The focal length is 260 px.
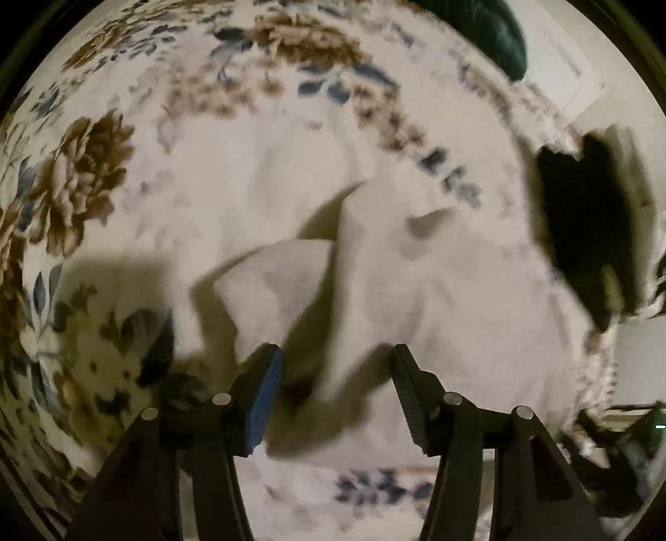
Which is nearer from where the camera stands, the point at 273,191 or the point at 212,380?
the point at 212,380

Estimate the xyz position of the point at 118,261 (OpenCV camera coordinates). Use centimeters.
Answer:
(-14.8, -1.4, 12.7)

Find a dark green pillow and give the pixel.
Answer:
[495, 37]

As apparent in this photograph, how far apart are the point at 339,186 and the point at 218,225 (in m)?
0.094

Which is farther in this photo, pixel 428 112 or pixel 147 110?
pixel 428 112

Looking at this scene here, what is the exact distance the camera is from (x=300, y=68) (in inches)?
7.80

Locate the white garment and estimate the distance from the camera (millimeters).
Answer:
(416, 300), 140 millimeters

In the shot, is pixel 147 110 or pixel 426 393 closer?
pixel 426 393

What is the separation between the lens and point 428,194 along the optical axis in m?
0.216

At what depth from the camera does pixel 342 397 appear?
123 mm

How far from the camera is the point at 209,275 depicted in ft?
0.486

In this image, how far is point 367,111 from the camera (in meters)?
0.212

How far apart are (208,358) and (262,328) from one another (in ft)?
0.150

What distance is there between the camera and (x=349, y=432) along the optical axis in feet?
0.393

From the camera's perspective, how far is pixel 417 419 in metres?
0.079

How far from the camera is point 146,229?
137 mm

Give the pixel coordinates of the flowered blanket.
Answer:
(103, 174)

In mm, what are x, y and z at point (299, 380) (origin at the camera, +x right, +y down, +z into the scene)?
(-20, 56, 139)

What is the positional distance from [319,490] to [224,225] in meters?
0.200

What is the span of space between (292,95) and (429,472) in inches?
14.31
